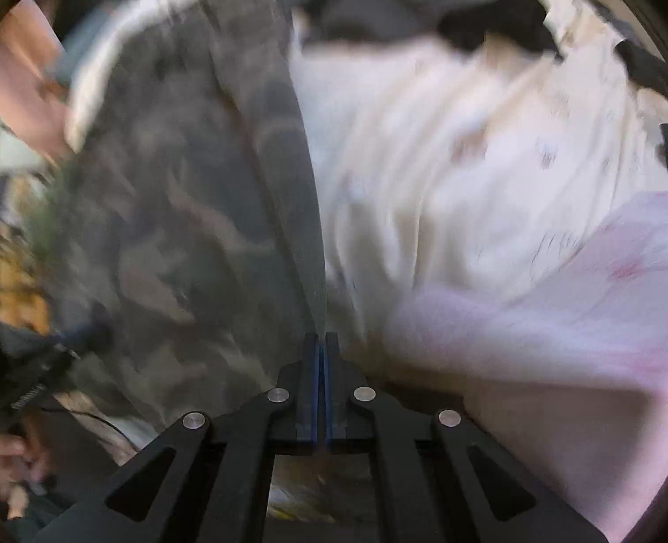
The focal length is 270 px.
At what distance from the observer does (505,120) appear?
0.192 m

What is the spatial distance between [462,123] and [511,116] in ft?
0.207

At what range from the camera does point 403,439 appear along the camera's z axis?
0.061m

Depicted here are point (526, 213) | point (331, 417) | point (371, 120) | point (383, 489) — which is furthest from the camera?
point (371, 120)

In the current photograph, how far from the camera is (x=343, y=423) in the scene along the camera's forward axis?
0.071 meters

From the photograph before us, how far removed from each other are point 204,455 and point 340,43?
16.11 inches

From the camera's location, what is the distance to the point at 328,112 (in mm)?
233

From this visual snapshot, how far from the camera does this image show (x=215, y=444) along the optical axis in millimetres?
59

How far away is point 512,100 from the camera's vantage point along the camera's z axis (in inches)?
7.71

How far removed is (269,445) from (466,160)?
225mm

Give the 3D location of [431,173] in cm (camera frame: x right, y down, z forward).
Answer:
(7.5, -7.5, 19.2)

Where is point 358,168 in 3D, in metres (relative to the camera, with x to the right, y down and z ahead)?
(0.020, -0.081, 0.205)

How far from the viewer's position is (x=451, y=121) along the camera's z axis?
197 mm

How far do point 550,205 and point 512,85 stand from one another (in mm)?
150

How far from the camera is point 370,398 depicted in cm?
7.8

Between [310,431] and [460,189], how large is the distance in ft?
0.623

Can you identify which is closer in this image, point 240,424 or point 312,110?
point 240,424

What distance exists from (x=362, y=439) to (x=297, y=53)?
395 mm

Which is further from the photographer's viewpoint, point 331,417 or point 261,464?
point 331,417

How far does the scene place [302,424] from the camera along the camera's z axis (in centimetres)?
7.0

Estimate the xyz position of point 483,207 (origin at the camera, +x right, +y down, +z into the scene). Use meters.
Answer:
(0.113, -0.048, 0.181)

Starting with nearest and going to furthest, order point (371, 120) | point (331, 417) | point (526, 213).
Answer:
point (331, 417)
point (526, 213)
point (371, 120)

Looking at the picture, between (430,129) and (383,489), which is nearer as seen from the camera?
(383,489)
